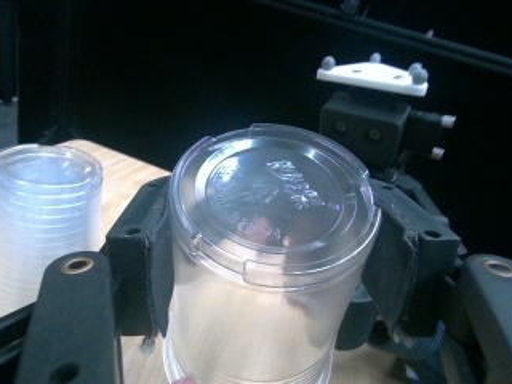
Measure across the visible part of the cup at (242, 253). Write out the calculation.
Actual span ≈ 4.6 cm
Endpoints: (174, 251), (366, 259)
Span in the image = √((366 − 174)² + (259 − 251)²) = 192 px
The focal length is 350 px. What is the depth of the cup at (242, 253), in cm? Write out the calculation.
Depth = focal length × actual span / span in the image = 350 × 4.6 / 192 = 8.4 cm
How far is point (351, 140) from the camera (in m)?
0.184
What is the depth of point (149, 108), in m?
1.146
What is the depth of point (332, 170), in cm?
9.4
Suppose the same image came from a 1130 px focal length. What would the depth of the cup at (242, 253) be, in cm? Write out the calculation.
Depth = focal length × actual span / span in the image = 1130 × 4.6 / 192 = 27.1 cm
